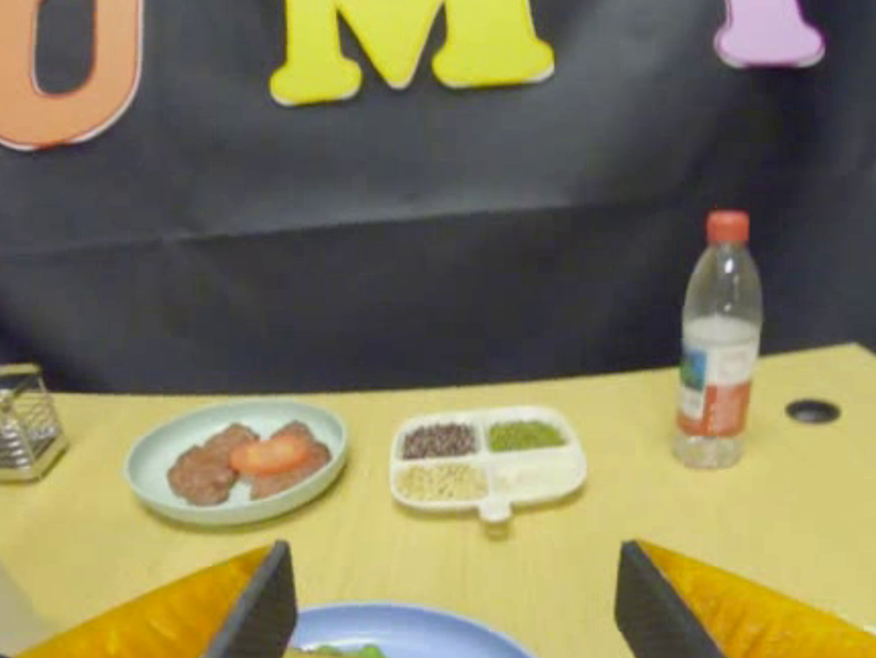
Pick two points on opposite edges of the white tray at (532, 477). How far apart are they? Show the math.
Physical size ~ 16.4 cm
Edges: (387, 475), (586, 457)
Apparent size = sqrt((586 - 387)**2 + (475 - 457)**2) = 200 px
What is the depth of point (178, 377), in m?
0.83
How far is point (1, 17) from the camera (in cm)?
69.3
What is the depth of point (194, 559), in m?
0.41
